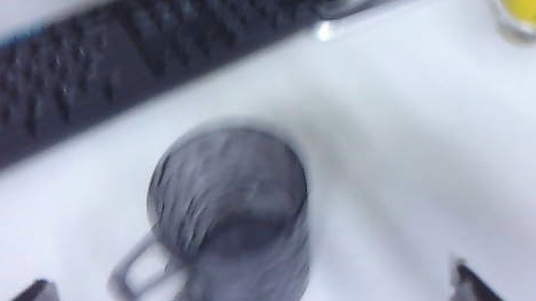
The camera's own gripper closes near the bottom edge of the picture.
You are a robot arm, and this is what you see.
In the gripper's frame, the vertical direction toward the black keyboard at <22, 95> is down.
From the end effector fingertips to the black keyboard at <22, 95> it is 373 mm.
